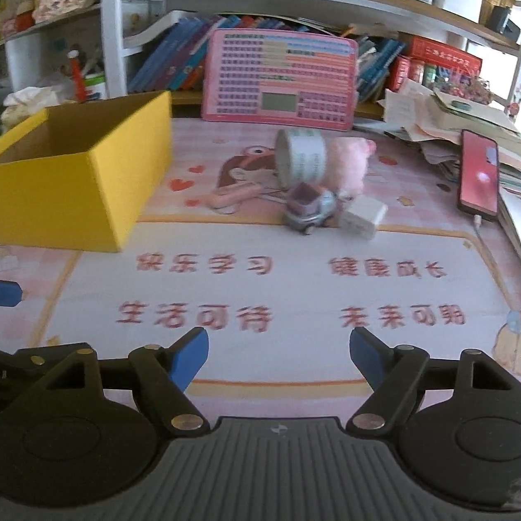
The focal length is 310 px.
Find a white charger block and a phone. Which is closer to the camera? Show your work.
White charger block: at (364, 214), depth ≈ 33.6 cm
Phone: at (479, 162), depth ≈ 40.9 cm
Depths: 33.6 < 40.9
Closer to the camera: white charger block
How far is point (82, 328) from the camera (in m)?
0.23
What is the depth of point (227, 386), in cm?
21.2
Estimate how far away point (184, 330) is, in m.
0.24
